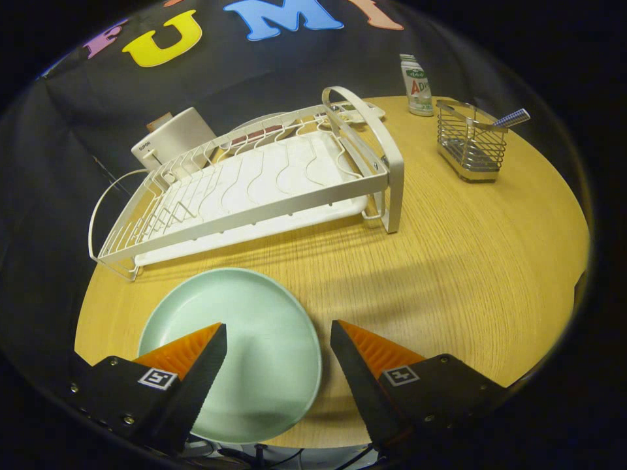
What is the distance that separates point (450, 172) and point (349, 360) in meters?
0.279

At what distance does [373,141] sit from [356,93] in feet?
1.564

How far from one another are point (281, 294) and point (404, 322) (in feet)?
0.334

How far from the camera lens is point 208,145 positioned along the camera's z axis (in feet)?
1.060

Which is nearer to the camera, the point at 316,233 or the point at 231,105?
the point at 316,233

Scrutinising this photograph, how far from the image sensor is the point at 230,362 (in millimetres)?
142

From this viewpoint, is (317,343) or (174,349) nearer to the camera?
(174,349)

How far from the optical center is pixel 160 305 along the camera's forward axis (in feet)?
0.576

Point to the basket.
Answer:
(470,147)

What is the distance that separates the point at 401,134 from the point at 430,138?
5.6 centimetres

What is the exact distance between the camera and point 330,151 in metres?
0.325

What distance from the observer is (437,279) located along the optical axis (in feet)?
0.511

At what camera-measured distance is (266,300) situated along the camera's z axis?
6.77 inches

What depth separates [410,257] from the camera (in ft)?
0.579

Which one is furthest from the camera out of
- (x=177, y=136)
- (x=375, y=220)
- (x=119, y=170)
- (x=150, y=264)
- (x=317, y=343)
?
(x=119, y=170)

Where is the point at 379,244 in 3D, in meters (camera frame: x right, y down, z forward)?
(0.062, 0.010, 0.194)

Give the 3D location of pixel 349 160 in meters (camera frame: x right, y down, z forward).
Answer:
(0.056, -0.126, 0.301)

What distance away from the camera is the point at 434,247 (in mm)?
176
